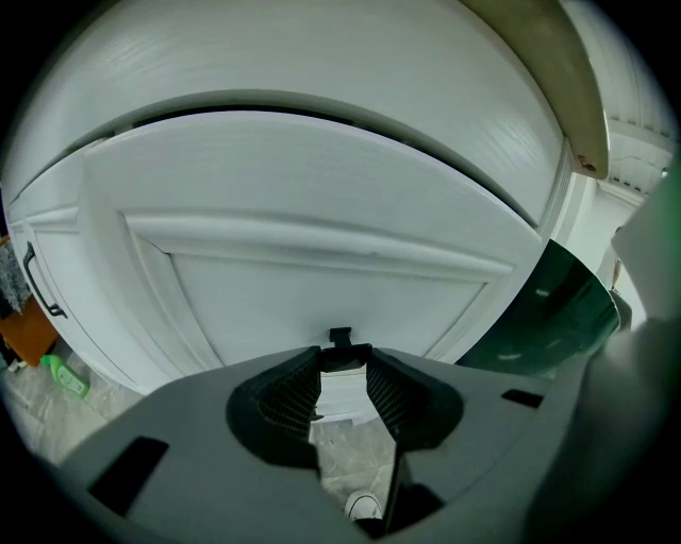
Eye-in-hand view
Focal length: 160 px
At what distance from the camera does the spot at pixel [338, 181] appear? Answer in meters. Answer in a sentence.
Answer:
That's 0.069m.
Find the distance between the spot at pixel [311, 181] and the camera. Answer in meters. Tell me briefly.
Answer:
Approximately 0.067m.
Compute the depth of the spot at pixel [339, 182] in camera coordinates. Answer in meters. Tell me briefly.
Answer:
Looks like 0.069m.
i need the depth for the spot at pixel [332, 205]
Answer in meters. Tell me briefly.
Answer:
Maybe 0.075m.
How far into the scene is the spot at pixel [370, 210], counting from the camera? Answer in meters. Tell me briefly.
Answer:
Looks like 0.080m.
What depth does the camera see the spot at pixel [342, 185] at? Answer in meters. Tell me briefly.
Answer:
Roughly 0.070m from the viewpoint.
